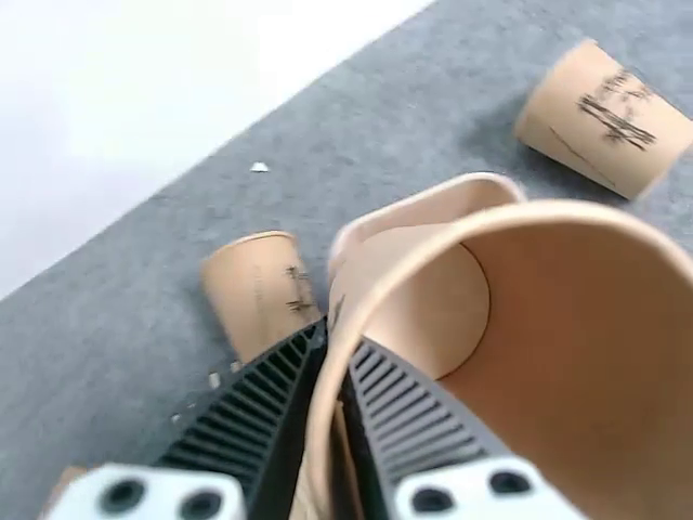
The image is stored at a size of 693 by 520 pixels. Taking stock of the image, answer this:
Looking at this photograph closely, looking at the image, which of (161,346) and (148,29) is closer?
(148,29)

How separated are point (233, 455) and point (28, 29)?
0.32m

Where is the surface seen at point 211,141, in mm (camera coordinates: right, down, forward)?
(-118, -103, 428)

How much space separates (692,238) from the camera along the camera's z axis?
30.3cm

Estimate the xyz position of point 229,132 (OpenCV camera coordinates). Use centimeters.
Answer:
(-10.3, -11.1, 43.0)

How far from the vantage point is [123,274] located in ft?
1.36

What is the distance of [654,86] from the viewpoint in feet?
1.15

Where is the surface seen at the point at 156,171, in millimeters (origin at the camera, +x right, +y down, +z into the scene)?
(-164, -75, 423)

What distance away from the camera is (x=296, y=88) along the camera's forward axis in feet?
1.42

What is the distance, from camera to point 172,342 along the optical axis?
14.86 inches

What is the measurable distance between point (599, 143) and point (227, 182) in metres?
0.28

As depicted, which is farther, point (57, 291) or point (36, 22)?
point (57, 291)

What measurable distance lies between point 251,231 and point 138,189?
0.12 meters

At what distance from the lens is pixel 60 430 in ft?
1.23

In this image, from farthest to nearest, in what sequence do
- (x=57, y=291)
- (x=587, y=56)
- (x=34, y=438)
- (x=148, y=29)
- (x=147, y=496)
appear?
(x=57, y=291), (x=34, y=438), (x=148, y=29), (x=587, y=56), (x=147, y=496)

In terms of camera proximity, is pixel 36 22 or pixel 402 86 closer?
pixel 36 22

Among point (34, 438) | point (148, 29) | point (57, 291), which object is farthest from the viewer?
point (57, 291)

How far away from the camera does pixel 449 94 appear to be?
0.39m

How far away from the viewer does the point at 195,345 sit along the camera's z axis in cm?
37.1

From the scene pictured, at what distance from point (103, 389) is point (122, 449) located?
0.05m

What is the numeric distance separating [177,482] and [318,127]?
373 mm

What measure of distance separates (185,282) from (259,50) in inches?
7.61

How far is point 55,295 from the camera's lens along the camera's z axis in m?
0.43
